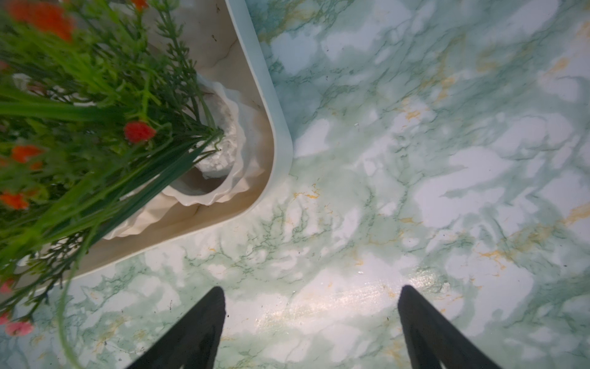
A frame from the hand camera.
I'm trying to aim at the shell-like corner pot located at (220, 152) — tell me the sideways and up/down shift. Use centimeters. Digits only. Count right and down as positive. (-6.7, -3.5)
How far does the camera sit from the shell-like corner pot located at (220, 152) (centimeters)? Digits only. 15.7
